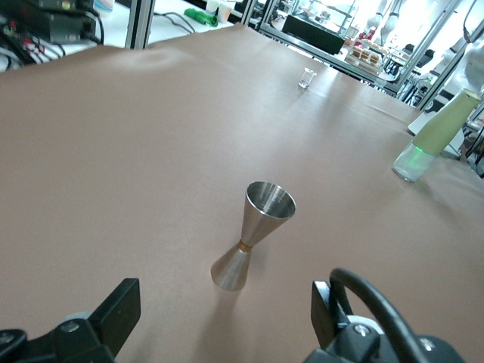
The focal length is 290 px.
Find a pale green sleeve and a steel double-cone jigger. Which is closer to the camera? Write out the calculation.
Pale green sleeve: at (434, 137), depth ~ 68.7 cm
Steel double-cone jigger: at (252, 241), depth ~ 28.0 cm
Comparison: 28.0 < 68.7
Closer to the camera: steel double-cone jigger
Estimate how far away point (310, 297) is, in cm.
34.1
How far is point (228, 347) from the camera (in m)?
0.262
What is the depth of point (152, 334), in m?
0.247
